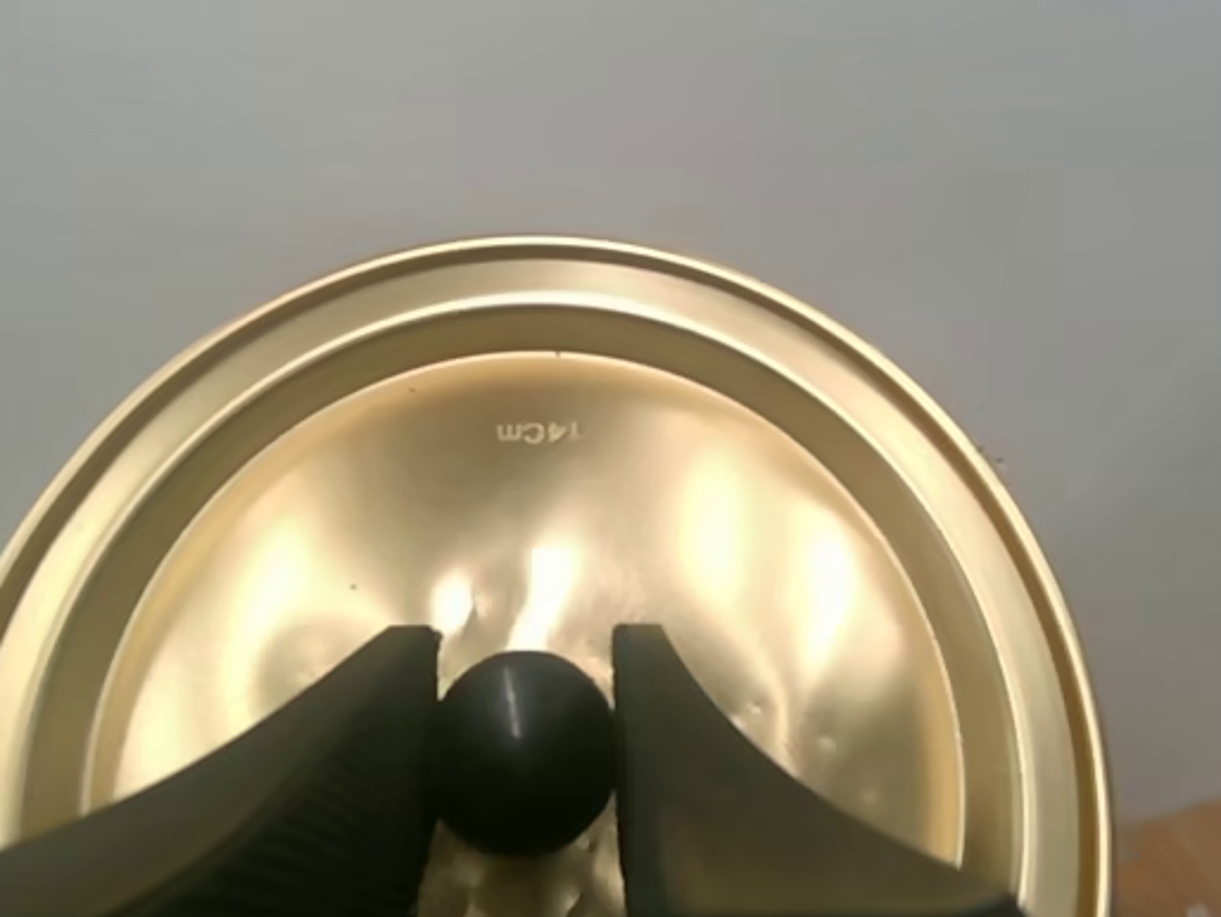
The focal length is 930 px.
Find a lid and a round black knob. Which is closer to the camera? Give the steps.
Lid: pixel (521, 440), depth ~ 15.2 cm
Round black knob: pixel (521, 756), depth ~ 11.4 cm
Depths: 11.4 < 15.2
Answer: round black knob
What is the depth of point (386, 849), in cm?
10.1
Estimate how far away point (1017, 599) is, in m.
0.14
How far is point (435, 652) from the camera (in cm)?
12.4
